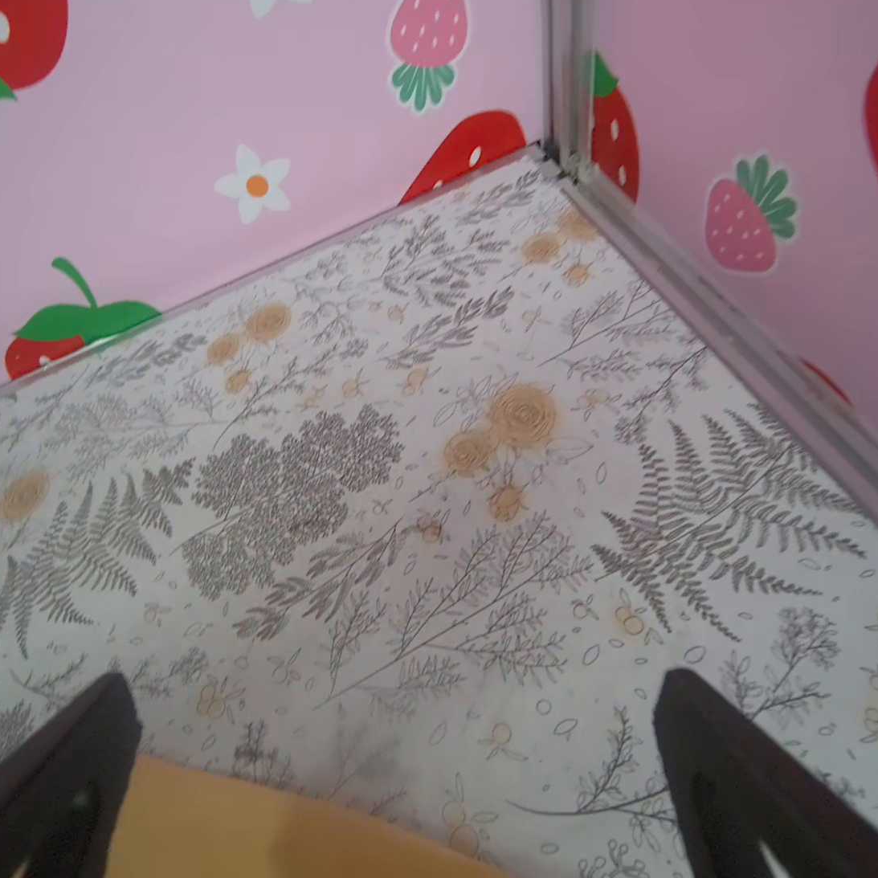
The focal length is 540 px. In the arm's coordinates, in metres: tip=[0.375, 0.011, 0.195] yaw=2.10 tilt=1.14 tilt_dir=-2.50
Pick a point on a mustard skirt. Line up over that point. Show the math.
Mustard skirt: pixel (260, 837)
Going straight down, the gripper lands at: (498, 787)
Gap right in the image ~ -0.109 m
Gap up in the image ~ -0.015 m
Image right, in the arm's axes = (cos(yaw), sin(yaw)) = (cos(2.10), sin(2.10)) = (-0.505, 0.863)
Image up, in the arm's axes = (-sin(yaw), cos(yaw)) = (-0.863, -0.505)
Move = gap right * image right + gap up * image up = -0.109 * (-0.505, 0.863) + (-0.015) * (-0.863, -0.505) = (0.068, -0.086) m
Goal = tip + move = (0.375, 0.011) + (0.068, -0.086) = (0.443, -0.075) m
Distance to move = sqrt(0.068**2 + (-0.086)**2) = 0.110 m
Already lined up (within 0.02 m)? 0.110 >= 0.02, so no
